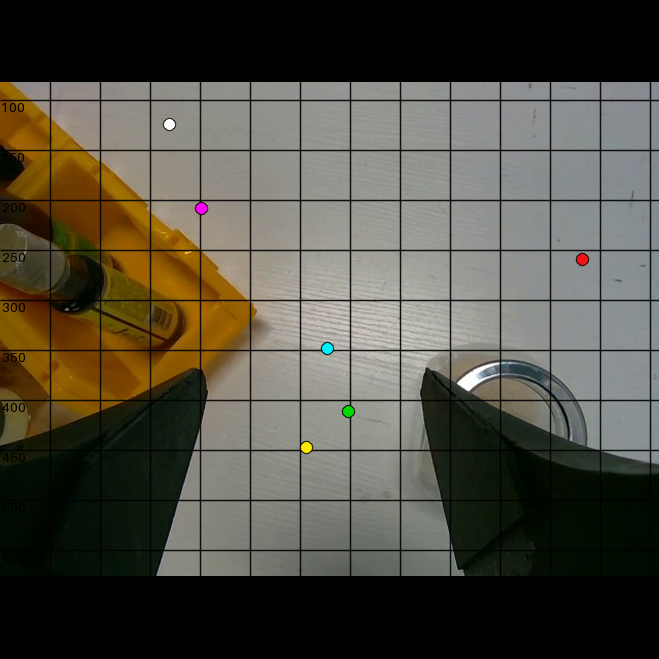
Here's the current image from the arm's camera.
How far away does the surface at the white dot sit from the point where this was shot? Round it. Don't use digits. Thirty-eight centimetres.
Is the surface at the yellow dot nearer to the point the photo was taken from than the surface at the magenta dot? Yes.
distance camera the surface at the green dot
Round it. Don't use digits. Thirty-one centimetres.
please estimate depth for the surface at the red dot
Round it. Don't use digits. Thirty-one centimetres.
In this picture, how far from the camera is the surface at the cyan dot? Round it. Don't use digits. Thirty-two centimetres.
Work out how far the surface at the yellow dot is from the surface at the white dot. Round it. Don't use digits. Thirty-three centimetres.
